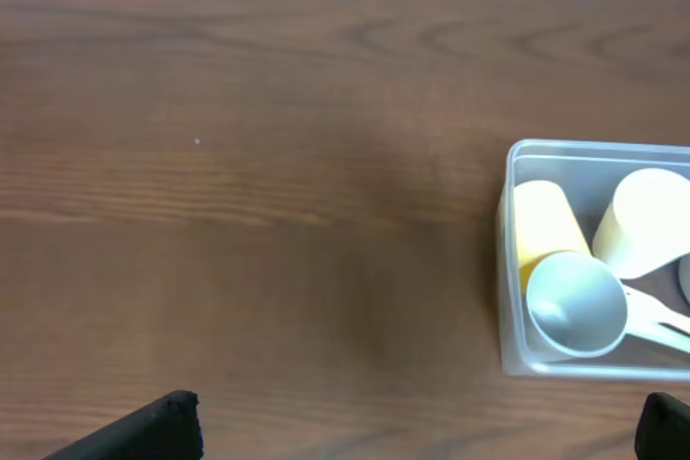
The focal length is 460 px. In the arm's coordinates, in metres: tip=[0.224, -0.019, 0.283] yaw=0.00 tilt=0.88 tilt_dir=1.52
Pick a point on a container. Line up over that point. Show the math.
Container: pixel (663, 154)
Spot straight below the gripper: (386, 449)
Error right in the picture ≈ 0.218 m
Error up in the picture ≈ 0.220 m
Picture right, in the arm's axes = (cos(yaw), sin(yaw)) = (cos(0.00), sin(0.00)) = (1.000, 0.000)
Picture up, in the arm's axes = (-sin(yaw), cos(yaw)) = (0.000, 1.000)
Move = error right × picture right + error up × picture up = 0.218 × (1.000, 0.000) + 0.220 × (0.000, 1.000) = (0.218, 0.220) m
Goal = tip + move = (0.224, -0.019) + (0.218, 0.220) = (0.442, 0.201) m
Distance to move = √(0.218² + 0.220²) = 0.310 m
Lined up already (within 0.02 m)? 0.310 ≥ 0.02, so no
